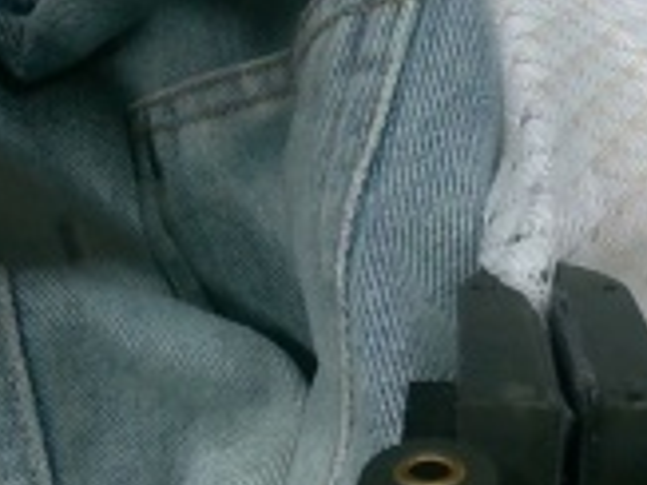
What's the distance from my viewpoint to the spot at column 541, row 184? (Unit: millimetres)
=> 135 millimetres
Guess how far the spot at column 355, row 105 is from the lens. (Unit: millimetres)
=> 142 millimetres
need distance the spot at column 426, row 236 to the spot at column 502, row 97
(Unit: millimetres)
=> 27 millimetres
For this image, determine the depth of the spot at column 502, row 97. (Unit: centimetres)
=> 14.2 centimetres
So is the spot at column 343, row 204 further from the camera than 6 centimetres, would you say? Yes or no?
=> yes
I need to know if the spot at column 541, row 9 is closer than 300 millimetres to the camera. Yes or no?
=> yes
